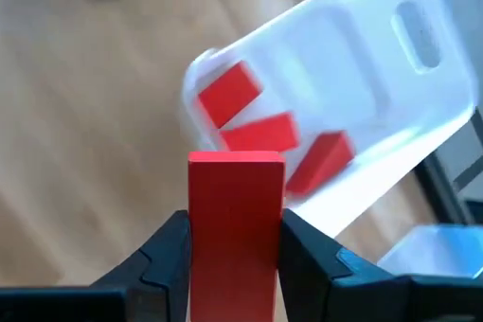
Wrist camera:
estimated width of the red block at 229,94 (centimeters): 3
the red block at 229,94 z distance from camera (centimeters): 24
